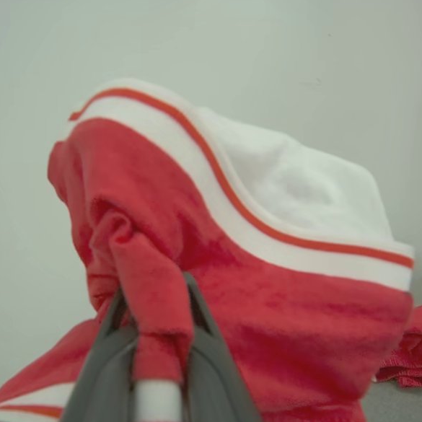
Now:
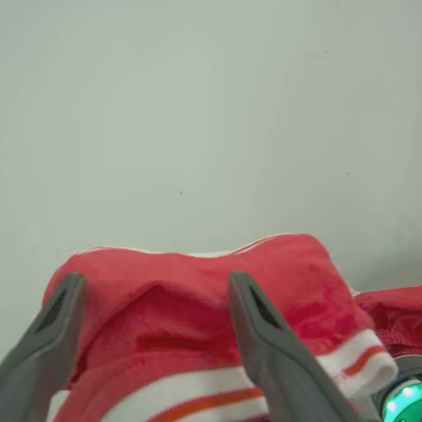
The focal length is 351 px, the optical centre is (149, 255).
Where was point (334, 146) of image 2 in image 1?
hidden
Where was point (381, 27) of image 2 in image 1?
[372, 52]
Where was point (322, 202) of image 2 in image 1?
hidden
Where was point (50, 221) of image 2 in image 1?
[50, 244]
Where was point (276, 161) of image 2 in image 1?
hidden
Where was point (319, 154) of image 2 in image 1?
hidden
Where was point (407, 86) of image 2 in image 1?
[398, 107]
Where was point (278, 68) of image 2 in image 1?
[273, 93]
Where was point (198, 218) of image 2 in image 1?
hidden
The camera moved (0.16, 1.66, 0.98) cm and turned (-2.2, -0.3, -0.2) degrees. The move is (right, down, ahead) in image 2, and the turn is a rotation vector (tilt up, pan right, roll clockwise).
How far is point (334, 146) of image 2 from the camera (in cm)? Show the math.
Match in image 1: hidden, so can't triangulate
Estimated depth ≈ 91.7 cm
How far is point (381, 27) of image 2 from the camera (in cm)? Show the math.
Match in image 1: (372, 52)
Lens distortion: too large to triangulate
Estimated depth ≈ 87.9 cm
